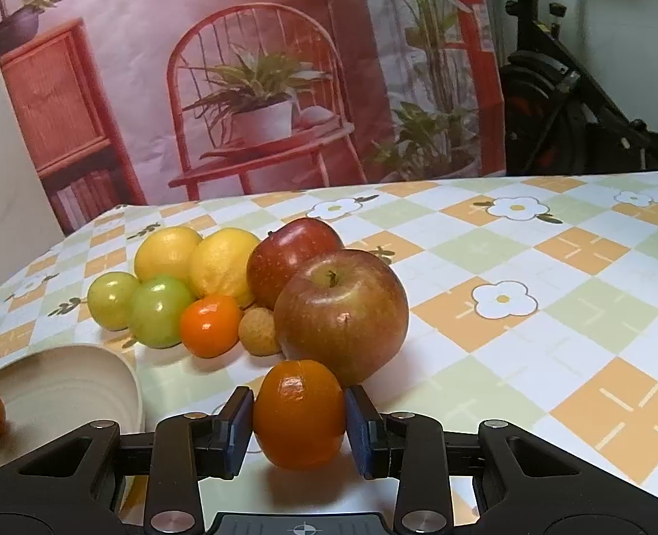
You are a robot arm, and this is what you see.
Guess how far the round cream ceramic bowl at [51, 383] is from the lens. Measure in centimetres. Just the number. 23.8
What's the z-distance of the spot at pixel [46, 381] from the camera? Measure in centimetres. Just the number. 23.8
Could you estimate how much farther the spot at pixel [45, 248] is from the camera than the spot at pixel [326, 308]? Measure in centimetres. Just the number. 89.1
